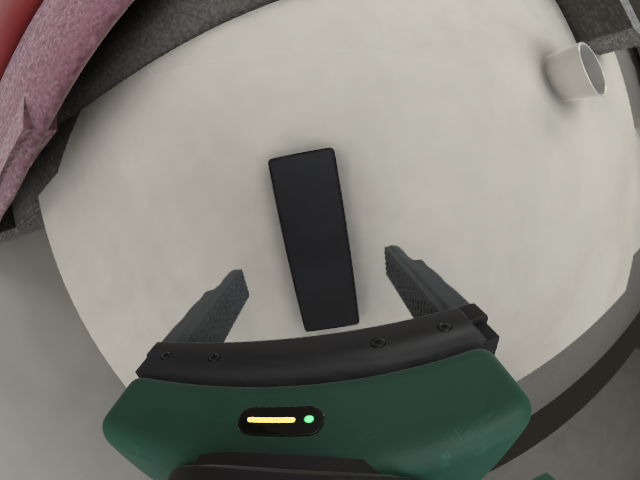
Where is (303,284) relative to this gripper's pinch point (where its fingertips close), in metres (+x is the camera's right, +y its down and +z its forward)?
(-0.011, 0.018, 0.048)

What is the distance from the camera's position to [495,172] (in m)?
0.22

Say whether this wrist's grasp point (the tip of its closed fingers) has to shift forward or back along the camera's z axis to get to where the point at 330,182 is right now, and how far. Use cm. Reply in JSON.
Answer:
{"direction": "forward", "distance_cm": 2.3}

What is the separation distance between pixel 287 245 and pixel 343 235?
2.05 inches

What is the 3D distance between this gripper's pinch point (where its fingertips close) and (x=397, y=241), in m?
0.10

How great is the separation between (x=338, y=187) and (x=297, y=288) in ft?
0.34

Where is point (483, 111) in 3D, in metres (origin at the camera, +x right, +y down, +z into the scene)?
(0.181, -0.142, 0.200)

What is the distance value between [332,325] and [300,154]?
17.2 cm

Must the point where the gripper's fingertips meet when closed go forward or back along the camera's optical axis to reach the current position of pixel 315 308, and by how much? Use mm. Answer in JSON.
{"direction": "forward", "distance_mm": 55}

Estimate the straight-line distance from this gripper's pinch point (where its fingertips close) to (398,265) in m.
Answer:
0.07

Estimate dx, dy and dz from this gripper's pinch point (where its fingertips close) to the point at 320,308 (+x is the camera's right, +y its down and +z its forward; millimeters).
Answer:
(5, 44, 55)

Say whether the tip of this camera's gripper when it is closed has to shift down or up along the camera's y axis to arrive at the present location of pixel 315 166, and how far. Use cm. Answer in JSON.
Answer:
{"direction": "up", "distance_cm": 8.8}

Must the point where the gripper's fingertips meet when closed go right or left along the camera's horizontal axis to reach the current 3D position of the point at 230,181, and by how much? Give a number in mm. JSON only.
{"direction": "left", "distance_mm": 84}

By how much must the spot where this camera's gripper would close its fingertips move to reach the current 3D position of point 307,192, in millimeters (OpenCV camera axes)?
(-6, -67, 25)

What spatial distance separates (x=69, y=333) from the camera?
421 millimetres

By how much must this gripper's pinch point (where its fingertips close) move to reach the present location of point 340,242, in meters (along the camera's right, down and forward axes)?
(0.023, -0.023, 0.037)

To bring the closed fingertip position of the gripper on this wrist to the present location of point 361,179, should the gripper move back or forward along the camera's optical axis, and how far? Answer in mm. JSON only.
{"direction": "forward", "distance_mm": 40}

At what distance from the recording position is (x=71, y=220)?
0.23m

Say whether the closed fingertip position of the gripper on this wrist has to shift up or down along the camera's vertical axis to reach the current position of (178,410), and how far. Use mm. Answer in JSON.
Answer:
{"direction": "down", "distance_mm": 17}

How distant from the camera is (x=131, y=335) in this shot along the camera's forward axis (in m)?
0.28
